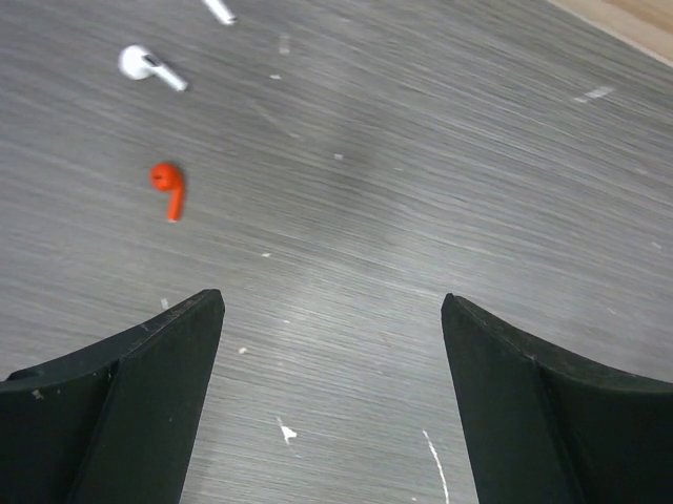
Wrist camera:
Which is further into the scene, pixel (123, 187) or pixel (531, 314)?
Pixel (531, 314)
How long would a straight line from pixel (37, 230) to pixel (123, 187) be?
56 mm
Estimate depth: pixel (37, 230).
232 mm
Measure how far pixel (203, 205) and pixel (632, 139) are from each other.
268 mm
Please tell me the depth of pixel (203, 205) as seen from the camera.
239 mm
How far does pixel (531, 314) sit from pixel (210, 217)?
219 mm
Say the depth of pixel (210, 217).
241 mm
